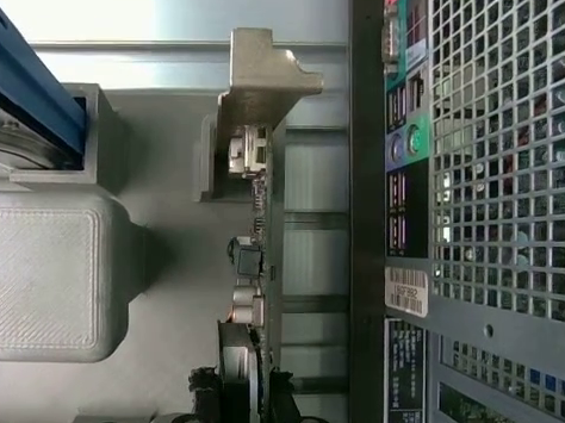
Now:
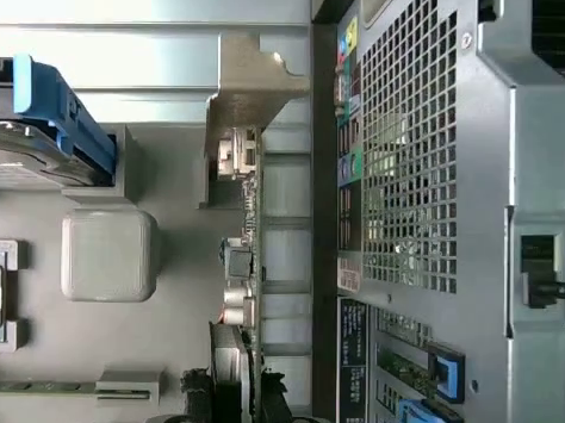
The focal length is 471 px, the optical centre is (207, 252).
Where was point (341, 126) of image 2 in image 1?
[391, 90]
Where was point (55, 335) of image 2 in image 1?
[11, 369]
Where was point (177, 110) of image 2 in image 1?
[175, 73]
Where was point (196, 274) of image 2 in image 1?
[196, 288]
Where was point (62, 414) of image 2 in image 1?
out of view
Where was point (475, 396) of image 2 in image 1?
out of view
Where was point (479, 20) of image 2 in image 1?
out of view
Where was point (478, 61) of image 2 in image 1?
out of view
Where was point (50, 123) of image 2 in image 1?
out of view
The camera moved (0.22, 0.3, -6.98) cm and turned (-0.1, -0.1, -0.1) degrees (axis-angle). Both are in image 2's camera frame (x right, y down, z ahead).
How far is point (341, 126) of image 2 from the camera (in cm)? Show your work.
In image 1: (391, 90)
Lens distortion: small
Without the rotation = (391, 90) rotated by (0.1, 0.1, 0.1) degrees = (392, 89)
Shift in x = 392 - 341 = 51 px
Pixels from centre = 392 - 207 = 185 px
Depth = (focal length × move right - pixels from centre × move ahead) / shift = (471 × 0.22 - 185 × (-6.98)) / 51 = (103.62 - (-1291.3)) / 51 = 1394.92 / 51 = 27.4 cm
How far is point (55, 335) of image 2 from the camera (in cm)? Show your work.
In image 1: (11, 369)
Lens distortion: small
Without the rotation = (11, 369) rotated by (0.1, 0.1, 0.1) degrees = (12, 368)
Shift in x = 12 - 55 = -43 px
Pixels from centre = 12 - 207 = -195 px
Depth = (focal length × move right - pixels from centre × move ahead) / shift = (471 × 0.22 - (-195) × (-6.98)) / (-43) = (103.62 - 1361.1) / (-43) = -1257.48 / (-43) = 29.2 cm
